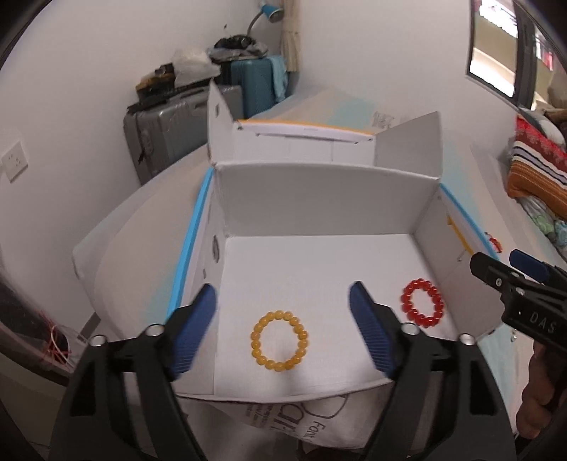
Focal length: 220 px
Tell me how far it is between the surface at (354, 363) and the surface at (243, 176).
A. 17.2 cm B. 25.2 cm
B.
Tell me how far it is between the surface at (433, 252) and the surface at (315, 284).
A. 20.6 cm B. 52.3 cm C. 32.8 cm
A.
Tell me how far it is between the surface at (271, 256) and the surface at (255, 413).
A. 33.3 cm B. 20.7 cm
B.
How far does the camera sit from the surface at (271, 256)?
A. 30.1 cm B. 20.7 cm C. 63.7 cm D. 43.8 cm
A.
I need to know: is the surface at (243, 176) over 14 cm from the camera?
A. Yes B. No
A.
